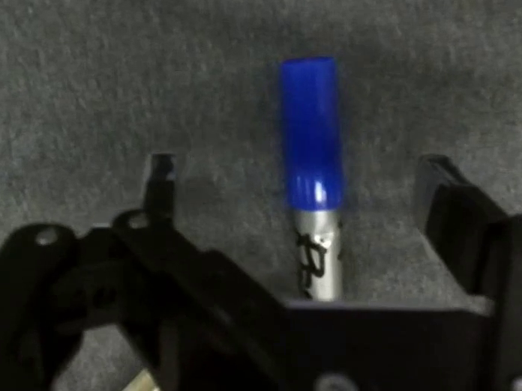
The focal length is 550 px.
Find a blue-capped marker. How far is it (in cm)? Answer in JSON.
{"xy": [310, 75], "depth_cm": 15.9}
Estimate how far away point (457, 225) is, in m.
0.14
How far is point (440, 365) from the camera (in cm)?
8.3
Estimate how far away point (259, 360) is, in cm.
7.3
